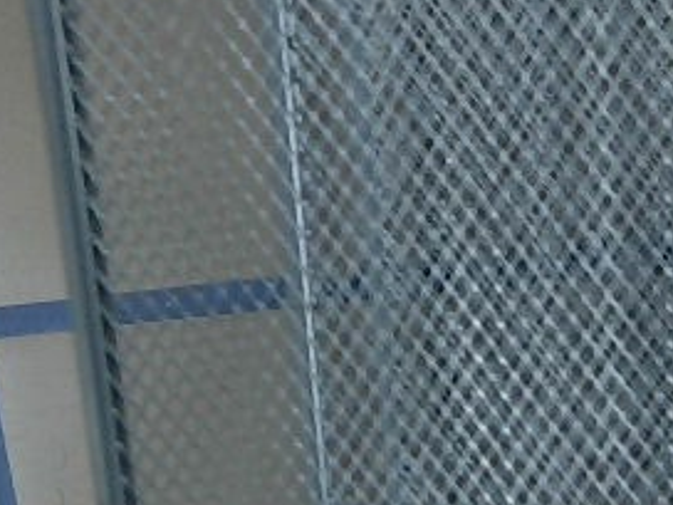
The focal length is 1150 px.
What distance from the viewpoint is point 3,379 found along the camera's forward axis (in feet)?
1.19

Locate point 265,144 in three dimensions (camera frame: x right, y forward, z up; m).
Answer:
(-0.021, 0.337, 0.032)

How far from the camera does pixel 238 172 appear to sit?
34.0 centimetres

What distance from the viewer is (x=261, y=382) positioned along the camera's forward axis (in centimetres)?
35.6

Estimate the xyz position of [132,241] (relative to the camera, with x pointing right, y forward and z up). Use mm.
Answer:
(-62, 348, 3)

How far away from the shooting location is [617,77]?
316mm

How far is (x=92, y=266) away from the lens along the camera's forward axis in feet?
0.60

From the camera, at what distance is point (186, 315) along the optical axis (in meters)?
0.35

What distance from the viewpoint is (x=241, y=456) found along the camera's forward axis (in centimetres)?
36.3

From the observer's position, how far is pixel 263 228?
343mm

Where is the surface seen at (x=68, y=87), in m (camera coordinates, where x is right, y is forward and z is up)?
(-0.041, 0.174, 0.025)

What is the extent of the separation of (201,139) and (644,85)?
0.13m

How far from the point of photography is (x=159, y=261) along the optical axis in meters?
0.35
